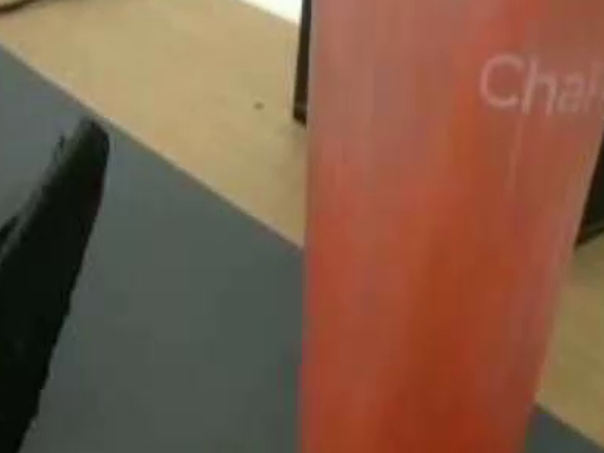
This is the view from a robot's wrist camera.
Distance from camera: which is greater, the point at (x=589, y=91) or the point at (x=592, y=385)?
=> point at (x=592, y=385)
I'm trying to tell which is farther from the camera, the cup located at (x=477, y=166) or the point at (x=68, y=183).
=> cup located at (x=477, y=166)
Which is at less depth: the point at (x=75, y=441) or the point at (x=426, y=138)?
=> point at (x=426, y=138)
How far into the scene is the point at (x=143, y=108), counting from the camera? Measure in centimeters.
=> 51.1
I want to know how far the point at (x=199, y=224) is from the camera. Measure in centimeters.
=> 39.2
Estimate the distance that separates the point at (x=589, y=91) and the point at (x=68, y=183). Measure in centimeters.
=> 10.0
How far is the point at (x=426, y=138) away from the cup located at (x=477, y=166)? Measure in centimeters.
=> 1.1
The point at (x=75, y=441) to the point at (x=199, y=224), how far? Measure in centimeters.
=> 14.0
